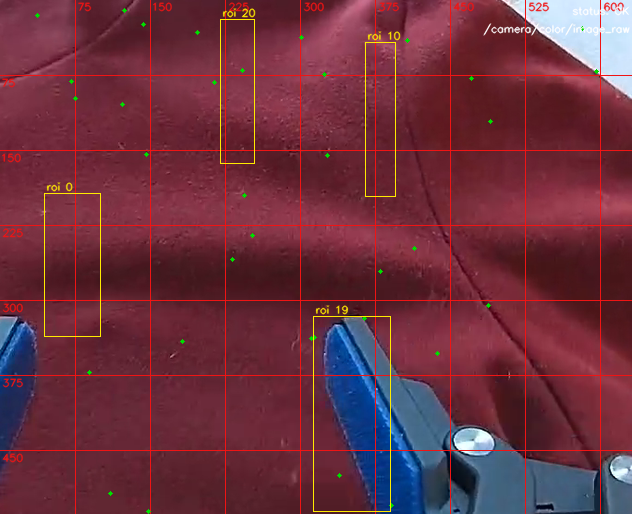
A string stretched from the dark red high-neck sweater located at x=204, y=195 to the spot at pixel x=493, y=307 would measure 0.094 m.
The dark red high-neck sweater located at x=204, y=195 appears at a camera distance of 0.173 m.
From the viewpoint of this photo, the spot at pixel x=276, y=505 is 0.139 m away.
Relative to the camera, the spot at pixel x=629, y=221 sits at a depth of 0.165 m.
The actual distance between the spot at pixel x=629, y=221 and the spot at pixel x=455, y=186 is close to 0.061 m.
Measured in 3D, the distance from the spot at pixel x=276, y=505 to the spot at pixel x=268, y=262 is 0.068 m.
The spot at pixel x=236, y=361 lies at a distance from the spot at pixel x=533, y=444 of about 0.088 m.
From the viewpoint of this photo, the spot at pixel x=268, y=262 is 0.163 m away.
